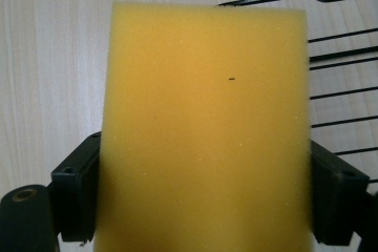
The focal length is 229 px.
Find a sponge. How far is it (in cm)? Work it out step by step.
Position in the image: (205, 130)
Edges: (102, 128), (309, 128)
Size in the image = 309 - 102 = 207 px
Physical size ≈ 6.6 cm
Distance = focal length · physical size / size in the image = 229 · 6.6 / 207 = 7.3 cm
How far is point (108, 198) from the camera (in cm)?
7.0
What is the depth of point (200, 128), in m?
0.070
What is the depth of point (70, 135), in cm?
18.2
